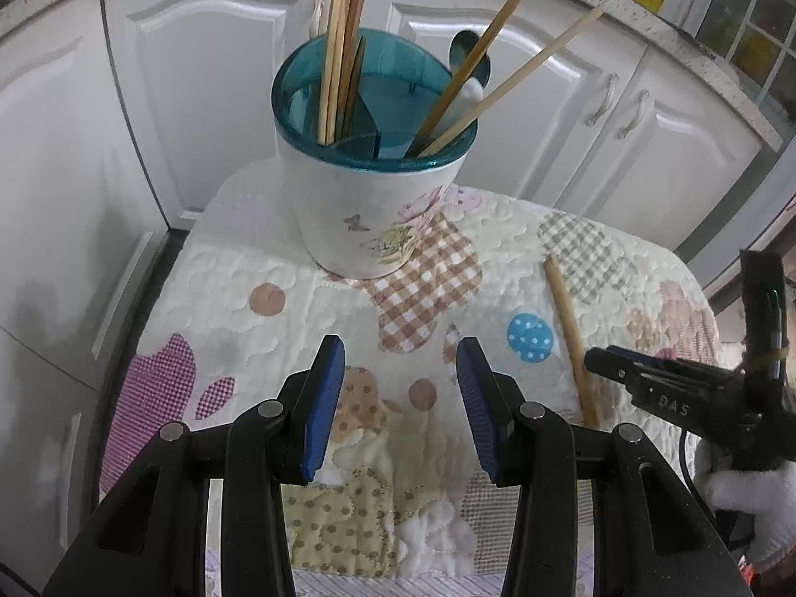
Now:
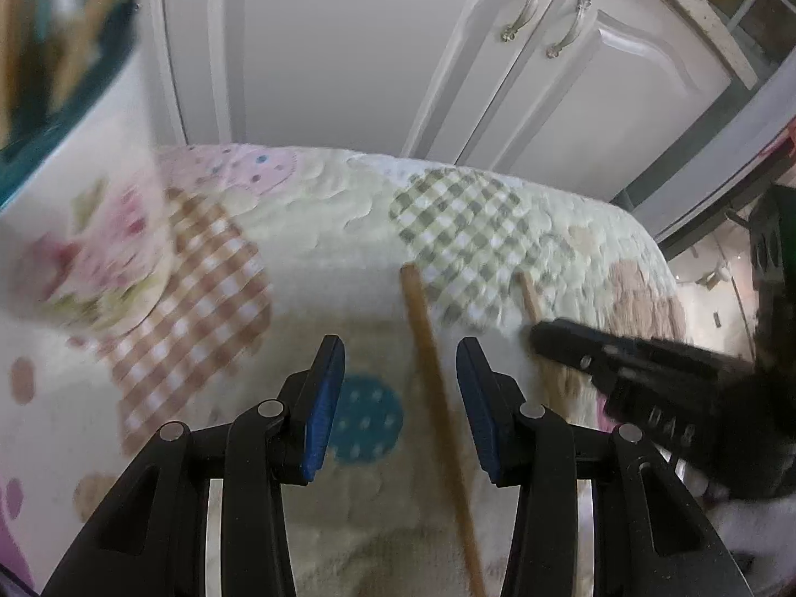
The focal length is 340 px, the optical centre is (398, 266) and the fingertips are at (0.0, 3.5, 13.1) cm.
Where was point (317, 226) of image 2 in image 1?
[499, 235]
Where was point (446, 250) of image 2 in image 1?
[567, 258]
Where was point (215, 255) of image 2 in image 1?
[445, 240]
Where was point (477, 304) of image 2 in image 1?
[585, 289]
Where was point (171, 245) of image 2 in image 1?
[421, 230]
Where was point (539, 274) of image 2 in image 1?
[617, 279]
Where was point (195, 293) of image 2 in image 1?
[437, 258]
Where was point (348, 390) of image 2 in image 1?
[525, 321]
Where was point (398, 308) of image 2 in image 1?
[546, 285]
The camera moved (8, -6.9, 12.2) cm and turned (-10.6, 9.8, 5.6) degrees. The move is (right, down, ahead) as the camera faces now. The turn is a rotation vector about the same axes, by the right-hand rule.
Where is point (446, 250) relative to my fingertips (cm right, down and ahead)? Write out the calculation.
Match in image 1: (567, 258)
Lens distortion: small
With the camera's turn undone = (567, 258) rotated by (10.6, -9.8, -5.6) degrees = (498, 183)
Disparity in y = 183 − 250 = -67 px
Pixels from centre = 183 − 266 = -83 px
Depth = (focal length × move down − pixels from centre × move ahead) / disparity = (340 × (-6.9) − (-83) × 12.2) / (-67) = (-2346 − (-1012.6)) / (-67) = -1333.4 / (-67) = 19.9 cm
Right of the camera = (x − centre x) × depth / focal length = (446 − 398) × 19.9 / 340 = 2.8 cm
Down from the camera = (y − centre y) × depth / focal length = (250 − 266) × 19.9 / 340 = -0.9 cm
From the fingertips = (right, down, depth) − fingertips = (2.8, -0.9, 19.9) − (0.0, 3.5, 13.1) = (2.8, -4.4, 6.8) cm
Between the fingers? no
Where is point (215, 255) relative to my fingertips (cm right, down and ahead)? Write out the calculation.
Match in image 1: (445, 240)
Lens distortion: too large to triangulate
Estimated depth ≈ 15.6 cm
Right of the camera ≈ -9.4 cm
Down from the camera ≈ -0.6 cm
From the fingertips = (right, down, depth) − fingertips = (-9.4, -0.6, 15.6) − (0.0, 3.5, 13.1) = (-9.4, -4.1, 2.5) cm
Between the fingers? no
